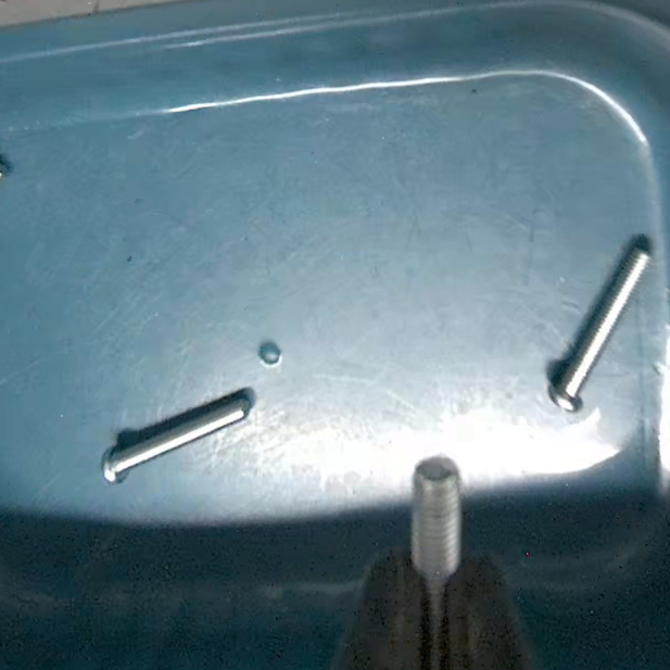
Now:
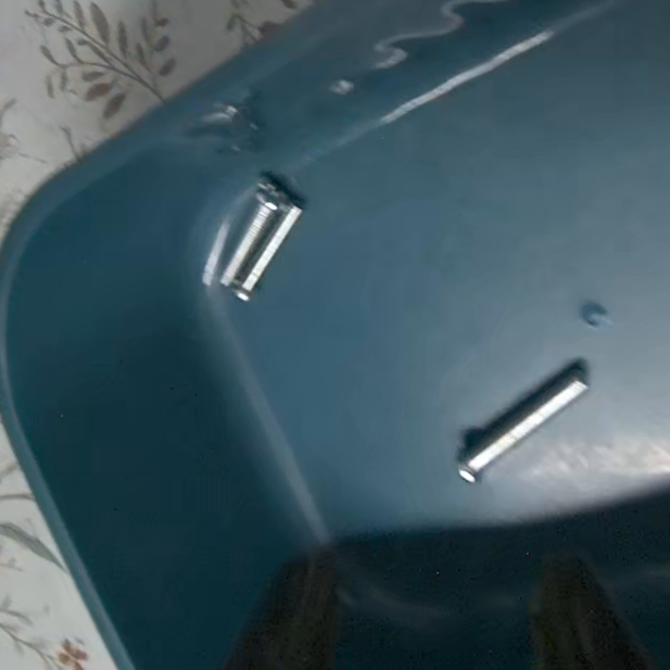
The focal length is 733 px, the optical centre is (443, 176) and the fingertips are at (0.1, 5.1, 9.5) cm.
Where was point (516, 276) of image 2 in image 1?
[207, 300]
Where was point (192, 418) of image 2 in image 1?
out of view
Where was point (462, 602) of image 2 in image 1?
[71, 592]
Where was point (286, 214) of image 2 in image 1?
out of view
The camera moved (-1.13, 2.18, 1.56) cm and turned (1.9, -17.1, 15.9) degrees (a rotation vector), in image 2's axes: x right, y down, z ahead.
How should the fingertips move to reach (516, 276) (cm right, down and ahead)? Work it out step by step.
In image 1: (207, 300)
Lens distortion: small
With the camera's turn undone = (207, 300) rotated by (-1.9, 17.1, -15.9) degrees = (474, 348)
Disparity in y = 348 − 276 = 72 px
Pixels from centre = 348 − 176 = 172 px
Depth = (focal length × move down − pixels from centre × move ahead) / disparity = (733 × 2.18 − 172 × 1.56) / 72 = (1597.94 − 268.32) / 72 = 1329.62 / 72 = 18.5 cm
Right of the camera ≈ 1.9 cm
Down from the camera ≈ 2.3 cm
Offset = (right, down, depth) − fingertips = (1.9, 2.3, 18.5) − (0.1, 5.1, 9.5) = (1.8, -2.8, 9.0) cm
Between the fingers? no
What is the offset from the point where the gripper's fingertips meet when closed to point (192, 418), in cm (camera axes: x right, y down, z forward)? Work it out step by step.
In image 1: out of view, so can't triangulate
Depth by eye ≈ 20.6 cm
Right of the camera ≈ -7.0 cm
Down from the camera ≈ 6.4 cm
Offset = (right, down, depth) − fingertips = (-7.0, 6.4, 20.6) − (0.1, 5.1, 9.5) = (-7.1, 1.3, 11.1) cm
Between the fingers? no
